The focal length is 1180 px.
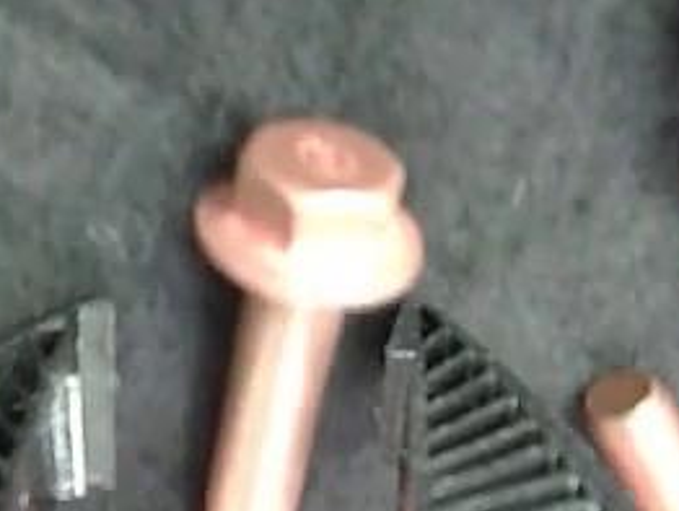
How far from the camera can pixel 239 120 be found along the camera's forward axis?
120 mm

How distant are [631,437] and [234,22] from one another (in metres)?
0.07

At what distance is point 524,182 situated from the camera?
0.13 m

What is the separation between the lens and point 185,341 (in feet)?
0.44

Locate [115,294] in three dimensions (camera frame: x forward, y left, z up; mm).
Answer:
(129, 25, -4)

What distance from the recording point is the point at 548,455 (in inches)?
4.11

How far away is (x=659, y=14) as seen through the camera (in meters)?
0.12

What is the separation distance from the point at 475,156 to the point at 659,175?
0.78 inches

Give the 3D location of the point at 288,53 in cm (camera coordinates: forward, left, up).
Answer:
(11.7, 0.5, 2.0)

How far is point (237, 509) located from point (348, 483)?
18mm

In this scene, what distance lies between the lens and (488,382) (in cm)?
11.2

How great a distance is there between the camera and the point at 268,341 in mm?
123

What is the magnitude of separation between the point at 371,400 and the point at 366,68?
0.139 feet

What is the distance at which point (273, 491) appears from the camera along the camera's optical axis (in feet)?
0.44

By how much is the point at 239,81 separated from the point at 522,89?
0.095 feet

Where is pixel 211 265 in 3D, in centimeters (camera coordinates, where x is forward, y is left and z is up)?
(12.9, 1.4, -0.1)

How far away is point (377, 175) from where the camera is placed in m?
0.11
